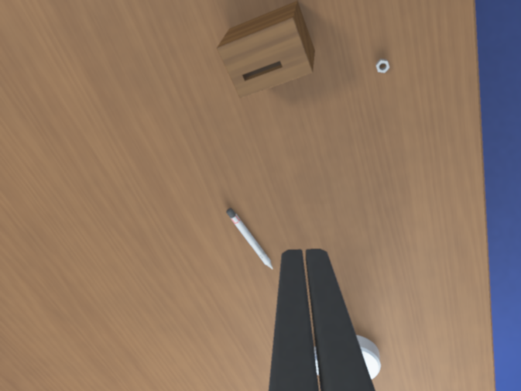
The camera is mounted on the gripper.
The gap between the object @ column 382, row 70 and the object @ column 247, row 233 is 0.204 meters.
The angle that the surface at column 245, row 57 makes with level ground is 0°.
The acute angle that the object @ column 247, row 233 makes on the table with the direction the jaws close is 61°.
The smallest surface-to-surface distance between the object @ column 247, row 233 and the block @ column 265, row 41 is 0.148 meters.
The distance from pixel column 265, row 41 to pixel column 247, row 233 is 0.227 meters.
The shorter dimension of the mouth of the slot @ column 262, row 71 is 0.005 meters.
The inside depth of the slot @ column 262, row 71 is 0.008 meters.
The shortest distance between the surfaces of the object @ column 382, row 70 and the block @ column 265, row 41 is 0.052 meters.
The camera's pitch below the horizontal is 54°.
